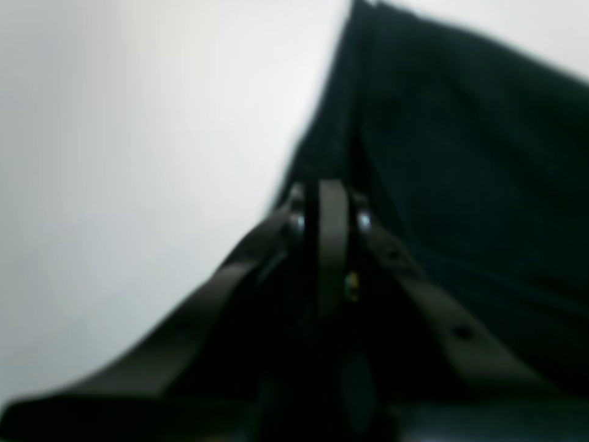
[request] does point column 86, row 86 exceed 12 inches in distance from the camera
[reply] Nope.
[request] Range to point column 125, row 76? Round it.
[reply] 6 inches.
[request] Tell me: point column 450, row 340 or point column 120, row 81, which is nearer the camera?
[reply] Point column 450, row 340.
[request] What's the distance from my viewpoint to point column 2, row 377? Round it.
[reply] 5 inches.
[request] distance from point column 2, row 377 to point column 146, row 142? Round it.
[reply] 4 inches.
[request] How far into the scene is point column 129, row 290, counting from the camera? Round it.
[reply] 5 inches.
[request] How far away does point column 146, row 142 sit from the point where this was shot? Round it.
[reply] 6 inches.
